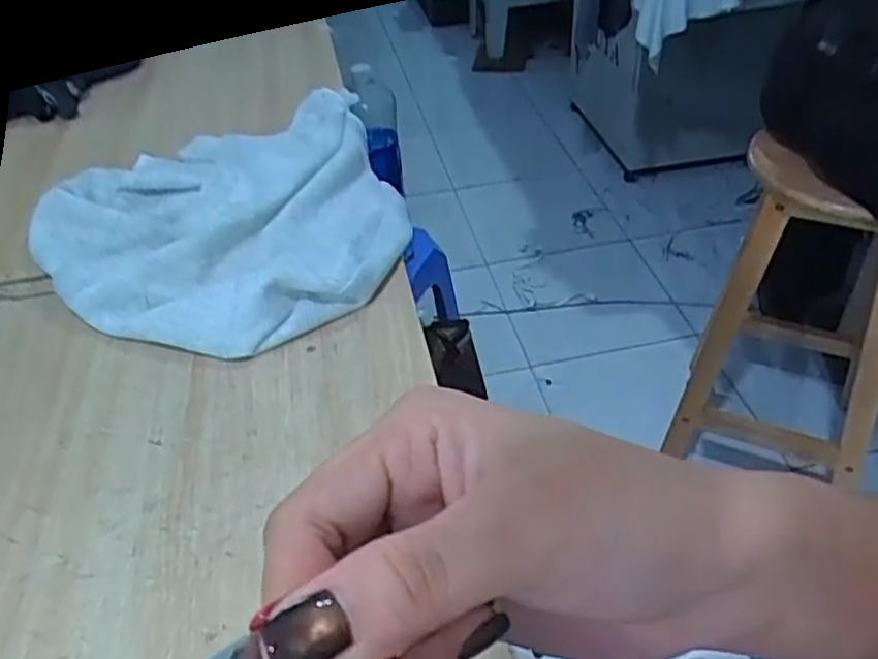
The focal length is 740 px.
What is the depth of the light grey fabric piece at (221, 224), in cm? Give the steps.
Edge pixels: (62, 301), (393, 187)
True span ≈ 32.9 cm
Span in the image = √((393 - 62)² + (301 - 187)²) = 350 px
Depth = focal length · true span / span in the image = 740 · 32.9 / 350 = 69.6 cm
